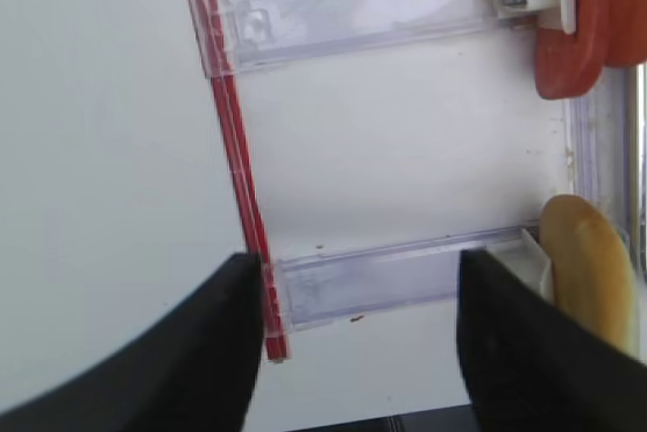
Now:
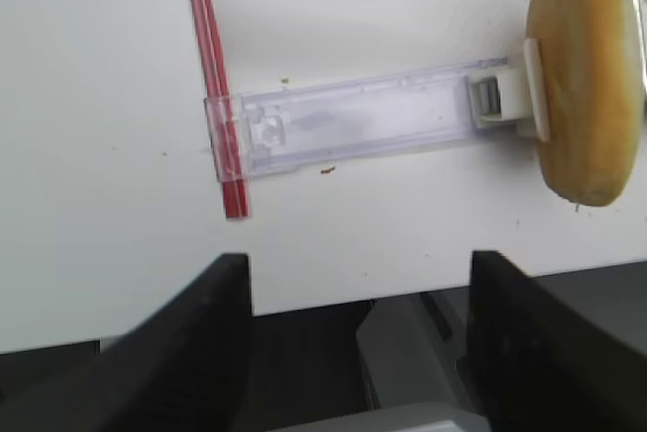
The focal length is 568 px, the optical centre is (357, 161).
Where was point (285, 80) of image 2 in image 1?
[320, 247]
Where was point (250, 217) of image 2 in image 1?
[289, 357]
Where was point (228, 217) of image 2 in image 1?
[270, 358]
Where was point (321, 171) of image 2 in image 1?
[351, 320]
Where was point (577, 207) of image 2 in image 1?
hidden
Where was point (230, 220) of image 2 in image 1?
[272, 360]
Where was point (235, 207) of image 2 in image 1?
[276, 352]
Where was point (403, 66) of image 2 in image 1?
[426, 234]
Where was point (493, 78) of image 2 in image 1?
hidden
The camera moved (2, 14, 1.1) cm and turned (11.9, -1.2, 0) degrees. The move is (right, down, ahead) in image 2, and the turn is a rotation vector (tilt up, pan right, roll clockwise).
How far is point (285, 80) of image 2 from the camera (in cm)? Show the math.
Same point in image 1: (320, 247)
Lens distortion: small
Corrected for the turn = (320, 247) rotated by (-11.9, 1.2, 0) degrees = (330, 373)
Parallax in y = 373 - 80 = 293 px
Pixels from centre = 373 - 161 = 212 px
Depth = (focal length * move down - pixels from centre * move ahead) / parallax = (568 * 14 - 212 * 1.1) / 293 = (7952 - 233.2) / 293 = 7718.8 / 293 = 26.3 cm
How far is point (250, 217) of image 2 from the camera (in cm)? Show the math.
Same point in image 1: (289, 357)
Lens distortion: small
Corrected for the turn = (289, 357) rotated by (-11.9, 1.2, 0) degrees = (295, 501)
Parallax in y = 501 - 217 = 284 px
Pixels from centre = 501 - 161 = 340 px
Depth = (focal length * move down - pixels from centre * move ahead) / parallax = (568 * 14 - 340 * 1.1) / 284 = (7952 - 374) / 284 = 7578 / 284 = 26.7 cm
